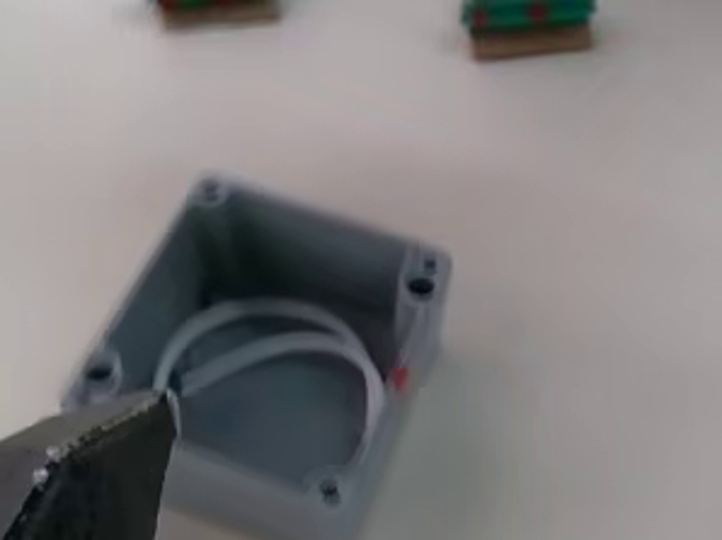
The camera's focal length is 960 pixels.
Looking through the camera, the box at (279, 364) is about 27 cm away.
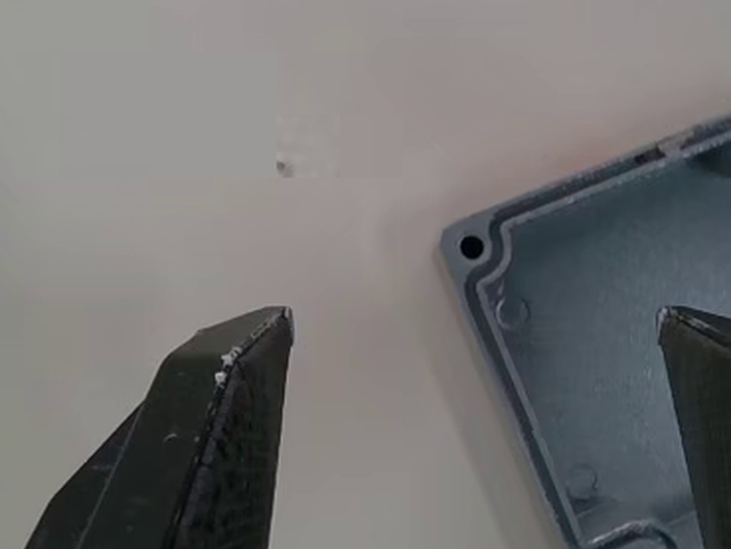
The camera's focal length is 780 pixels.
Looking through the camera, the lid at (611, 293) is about 14 cm away.
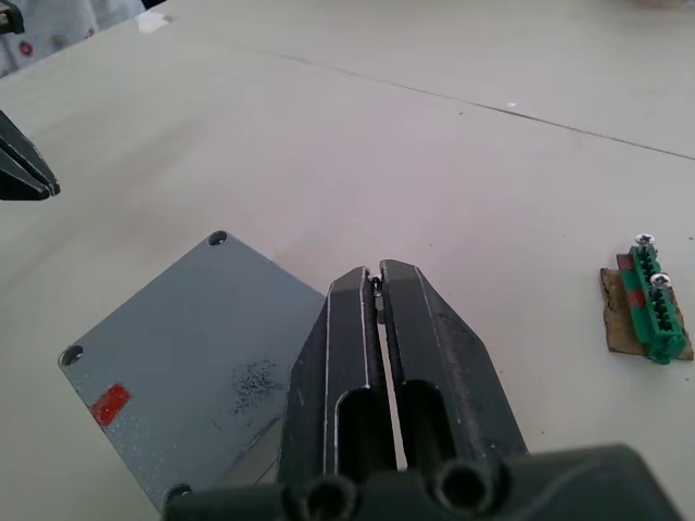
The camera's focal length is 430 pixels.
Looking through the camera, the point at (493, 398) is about 6 cm away.
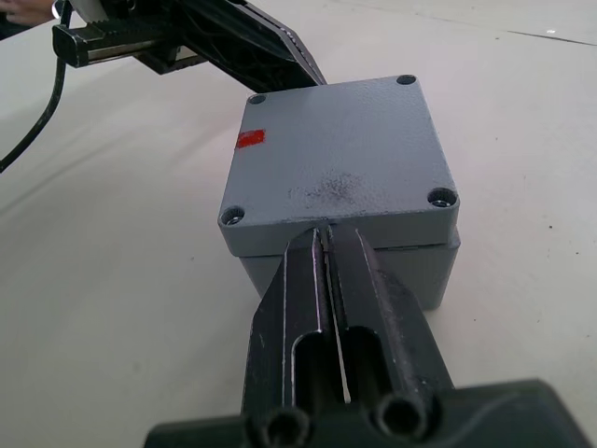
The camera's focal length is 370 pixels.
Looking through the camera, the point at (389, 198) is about 10 cm away.
